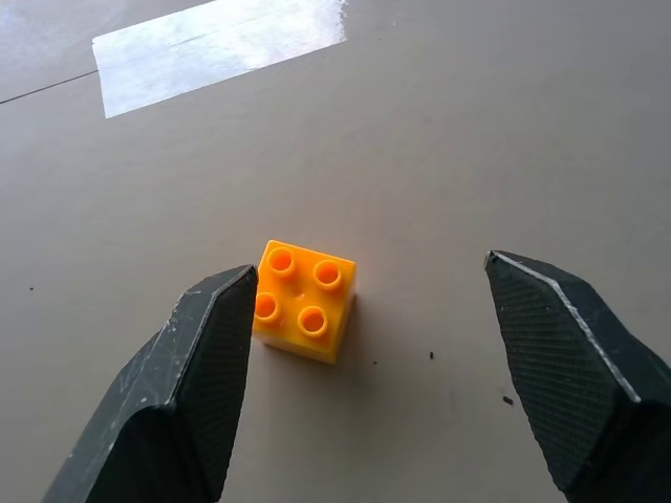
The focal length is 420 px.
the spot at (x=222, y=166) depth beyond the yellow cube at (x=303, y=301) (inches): 2.1
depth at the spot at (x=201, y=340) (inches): 2.6
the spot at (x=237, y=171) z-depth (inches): 7.2
